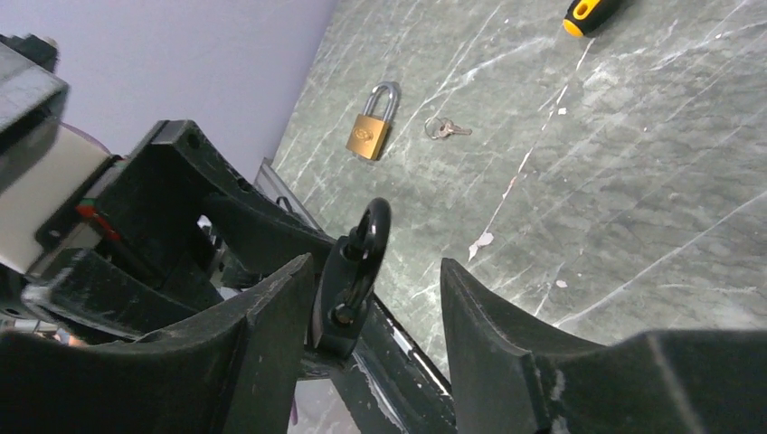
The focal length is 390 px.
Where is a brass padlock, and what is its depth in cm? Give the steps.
Pixel: (371, 127)
Edge pixels: (360, 155), (389, 81)
Span in the image = √((389 - 360)² + (155 - 81)²) = 79 px
Physical span ≈ 10.3 cm
Distance from the camera = focal length × physical span / span in the image = 390 × 10.3 / 79 = 50.8 cm
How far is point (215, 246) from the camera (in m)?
0.238
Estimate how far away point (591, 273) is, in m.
0.283
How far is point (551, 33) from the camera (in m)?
0.349
